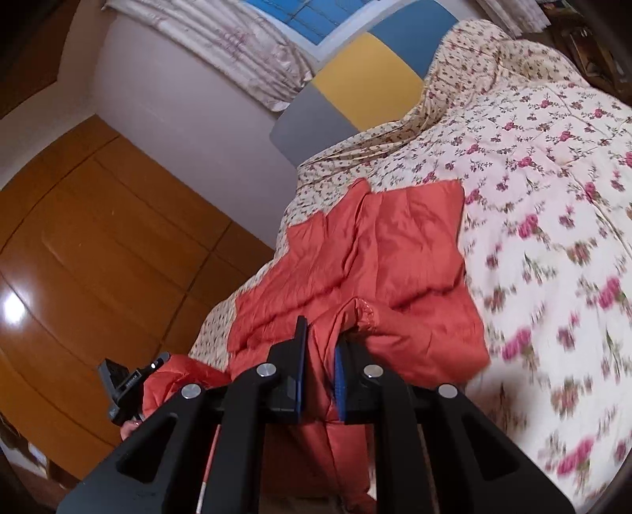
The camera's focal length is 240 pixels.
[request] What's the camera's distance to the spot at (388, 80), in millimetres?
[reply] 759 millimetres
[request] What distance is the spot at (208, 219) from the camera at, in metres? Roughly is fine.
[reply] 1.83 metres
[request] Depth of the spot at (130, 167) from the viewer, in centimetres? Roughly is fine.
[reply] 142 centimetres
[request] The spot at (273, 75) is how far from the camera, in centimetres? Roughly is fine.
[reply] 95 centimetres
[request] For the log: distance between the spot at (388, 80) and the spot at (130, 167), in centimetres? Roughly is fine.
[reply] 193 centimetres
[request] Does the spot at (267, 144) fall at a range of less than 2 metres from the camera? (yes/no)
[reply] yes
